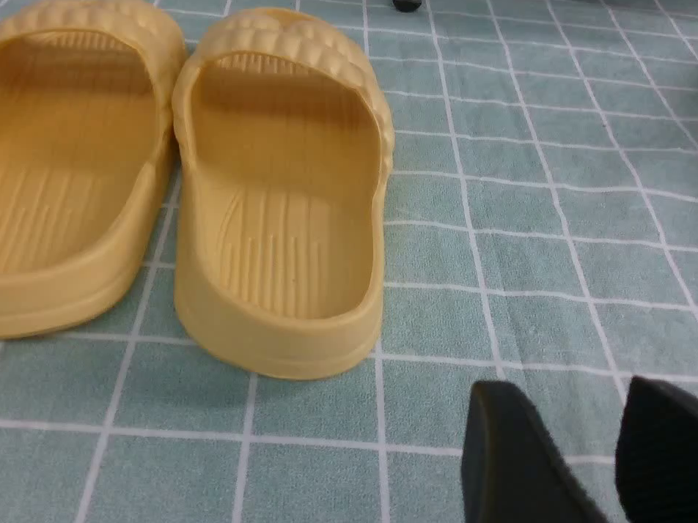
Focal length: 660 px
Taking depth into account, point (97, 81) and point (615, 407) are 28.6 centimeters apart.
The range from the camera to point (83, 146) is 30.4 centimeters.
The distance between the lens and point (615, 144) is 39.1 centimeters.
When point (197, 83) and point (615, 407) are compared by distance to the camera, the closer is point (615, 407).
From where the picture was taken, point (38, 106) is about 31.5 centimeters away.
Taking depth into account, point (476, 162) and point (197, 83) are 15.2 centimeters apart.
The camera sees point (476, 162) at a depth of 36.3 centimeters.
